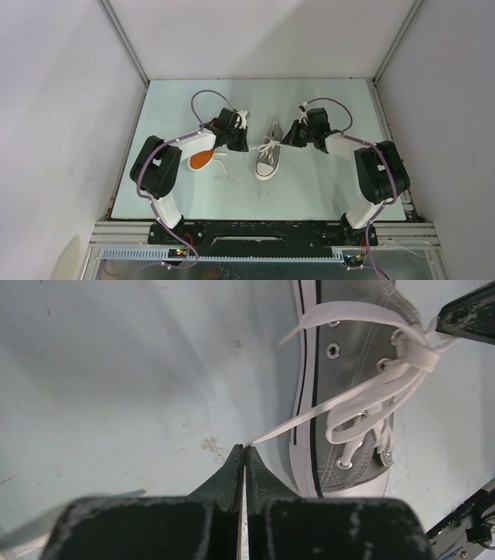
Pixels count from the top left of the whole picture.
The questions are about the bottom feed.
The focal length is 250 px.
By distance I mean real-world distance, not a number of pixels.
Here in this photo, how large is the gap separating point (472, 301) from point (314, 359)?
86 millimetres

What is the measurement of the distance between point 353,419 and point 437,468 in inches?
8.78

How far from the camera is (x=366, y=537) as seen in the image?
0.031 meters

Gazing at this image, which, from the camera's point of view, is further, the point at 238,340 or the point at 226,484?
the point at 238,340

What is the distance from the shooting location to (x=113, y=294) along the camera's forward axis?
132 mm

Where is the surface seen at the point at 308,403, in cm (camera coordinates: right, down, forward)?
(3.9, -1.1, 16.7)

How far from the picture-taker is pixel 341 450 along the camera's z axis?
161 millimetres

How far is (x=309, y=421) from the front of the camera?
169mm

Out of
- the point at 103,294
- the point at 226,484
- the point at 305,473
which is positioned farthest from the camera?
the point at 305,473

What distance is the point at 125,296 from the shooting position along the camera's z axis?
5.28 inches

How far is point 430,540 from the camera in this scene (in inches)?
13.04

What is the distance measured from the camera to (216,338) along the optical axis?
15.8 centimetres

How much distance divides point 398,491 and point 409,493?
0.84 inches

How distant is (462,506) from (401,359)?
0.336 m

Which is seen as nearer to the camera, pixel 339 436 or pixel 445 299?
pixel 339 436

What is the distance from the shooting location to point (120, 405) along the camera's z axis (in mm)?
148

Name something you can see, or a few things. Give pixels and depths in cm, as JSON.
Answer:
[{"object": "loose knot", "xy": [421, 355], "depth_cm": 12.5}, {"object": "shoe", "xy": [350, 355], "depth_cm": 13.9}]

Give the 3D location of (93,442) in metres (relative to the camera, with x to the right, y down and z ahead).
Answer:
(-0.092, 0.013, 0.148)
